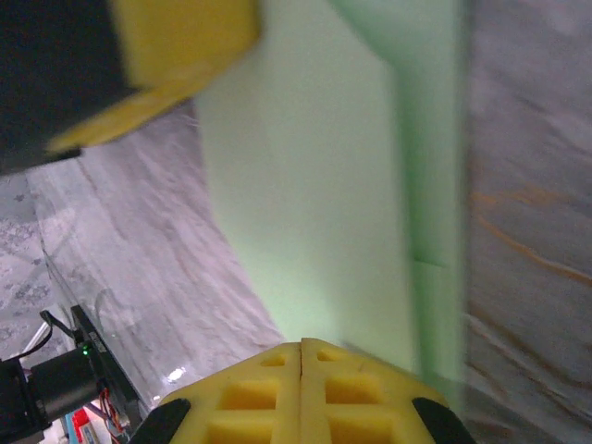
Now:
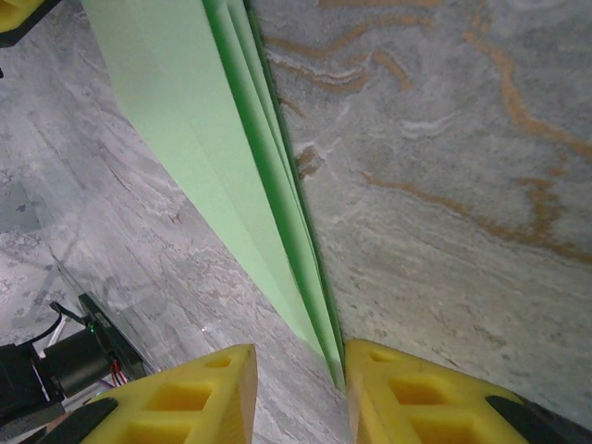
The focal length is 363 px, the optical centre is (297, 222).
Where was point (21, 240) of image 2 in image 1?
[13, 231]
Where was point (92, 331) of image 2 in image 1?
[84, 353]
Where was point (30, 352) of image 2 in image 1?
[16, 369]
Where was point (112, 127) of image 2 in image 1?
[194, 225]
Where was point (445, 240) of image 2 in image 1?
out of view
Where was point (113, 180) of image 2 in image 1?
[172, 261]
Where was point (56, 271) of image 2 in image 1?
[44, 266]
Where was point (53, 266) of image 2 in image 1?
[41, 261]
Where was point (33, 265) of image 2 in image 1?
[21, 258]
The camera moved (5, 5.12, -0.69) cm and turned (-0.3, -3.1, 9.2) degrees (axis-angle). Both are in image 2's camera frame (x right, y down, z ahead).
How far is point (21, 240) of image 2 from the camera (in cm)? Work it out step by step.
In image 1: (13, 231)
Lens distortion: small
With the camera's turn undone = (13, 231) rotated by (0.3, 3.1, -9.2) degrees = (48, 271)
Parallax in y = 271 - 240 = 31 px
Pixels from centre = 271 - 222 = 49 px
Depth = (focal length * move down - pixels from centre * move ahead) / parallax = (363 * 5.12 - 49 * (-0.69)) / 31 = (1858.56 - (-33.81)) / 31 = 1892.37 / 31 = 61.0 cm
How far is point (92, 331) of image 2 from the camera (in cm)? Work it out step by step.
In image 1: (84, 353)
Lens distortion: small
With the camera's turn undone = (84, 353) rotated by (0.3, 3.1, -9.2) degrees = (132, 377)
Parallax in y = 377 - 331 = 46 px
Pixels from centre = 377 - 222 = 155 px
Depth = (focal length * move down - pixels from centre * move ahead) / parallax = (363 * 5.12 - 155 * (-0.69)) / 46 = (1858.56 - (-106.95)) / 46 = 1965.51 / 46 = 42.7 cm
